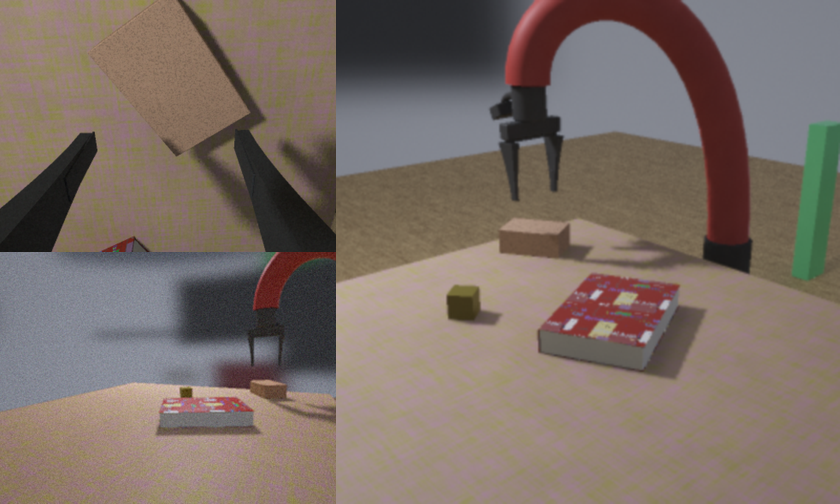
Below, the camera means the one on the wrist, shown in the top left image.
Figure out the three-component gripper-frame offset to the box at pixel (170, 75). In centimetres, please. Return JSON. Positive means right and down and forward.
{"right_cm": 0.1, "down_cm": -2.0, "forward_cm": 6.0}
